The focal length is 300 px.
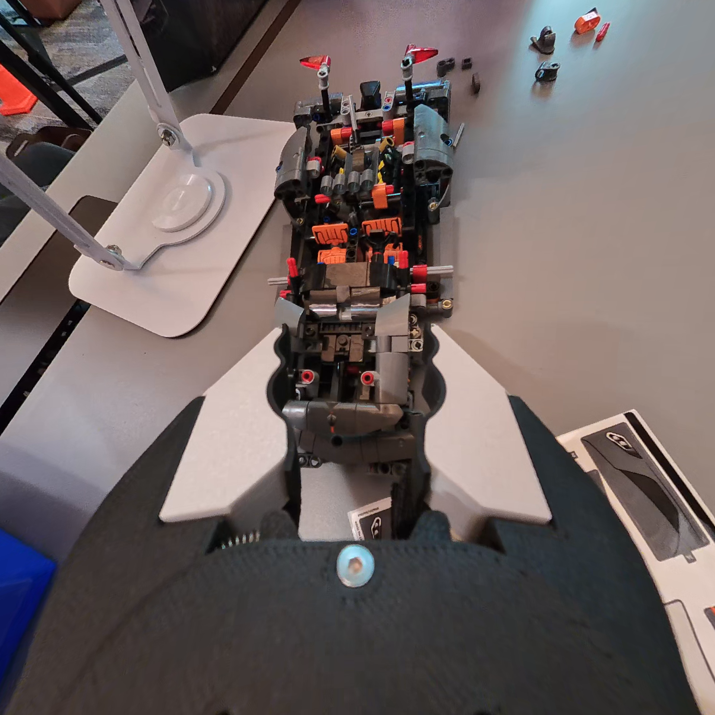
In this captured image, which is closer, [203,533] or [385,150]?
[203,533]

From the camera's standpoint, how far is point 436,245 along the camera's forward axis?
208 millimetres

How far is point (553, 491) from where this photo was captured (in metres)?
0.06

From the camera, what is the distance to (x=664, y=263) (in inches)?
6.80

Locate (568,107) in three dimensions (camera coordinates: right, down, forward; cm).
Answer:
(15.6, -18.5, 22.2)

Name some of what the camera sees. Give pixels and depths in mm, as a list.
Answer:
- orange cone (15,97): 2079 mm
- pale grey bench (580,240): 188 mm
- white stand base plate (162,247): 264 mm

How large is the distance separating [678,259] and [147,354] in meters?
0.36

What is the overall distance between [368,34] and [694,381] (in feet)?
1.32

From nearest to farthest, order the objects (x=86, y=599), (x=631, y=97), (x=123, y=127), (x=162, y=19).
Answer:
(x=86, y=599) < (x=631, y=97) < (x=162, y=19) < (x=123, y=127)

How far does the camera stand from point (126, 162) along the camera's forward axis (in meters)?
0.33

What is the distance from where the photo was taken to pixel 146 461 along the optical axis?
0.232 feet

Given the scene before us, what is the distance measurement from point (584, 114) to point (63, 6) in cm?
416.8

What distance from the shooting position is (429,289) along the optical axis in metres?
0.18

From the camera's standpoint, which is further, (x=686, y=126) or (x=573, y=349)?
(x=686, y=126)

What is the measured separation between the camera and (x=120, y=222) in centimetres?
28.7

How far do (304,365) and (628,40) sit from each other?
0.35 metres

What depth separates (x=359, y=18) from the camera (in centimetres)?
31.4

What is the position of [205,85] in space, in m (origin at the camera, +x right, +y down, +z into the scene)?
(-0.173, -0.309, 0.340)
